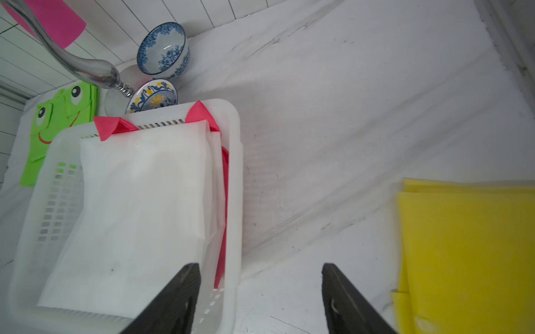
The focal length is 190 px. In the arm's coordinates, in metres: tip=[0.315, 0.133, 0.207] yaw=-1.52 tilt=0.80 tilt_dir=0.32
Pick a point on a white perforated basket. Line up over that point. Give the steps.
White perforated basket: pixel (54, 209)
Going straight down, the gripper lands at: (296, 244)
Error right in the picture ~ -0.356 m
Error up in the picture ~ 0.042 m
Picture right, in the arm's axes = (cos(yaw), sin(yaw)) = (cos(-1.52), sin(-1.52)) = (0.051, -0.999)
Picture up, in the arm's axes = (-sin(yaw), cos(yaw)) = (0.999, 0.051)
Move = error right * picture right + error up * picture up = -0.356 * (0.051, -0.999) + 0.042 * (0.999, 0.051) = (0.024, 0.358) m
Goal = tip + move = (0.315, 0.133) + (0.024, 0.358) = (0.339, 0.491) m
Distance to move = sqrt(0.024**2 + 0.358**2) = 0.359 m
Lined up already (within 0.02 m)? 0.359 >= 0.02, so no
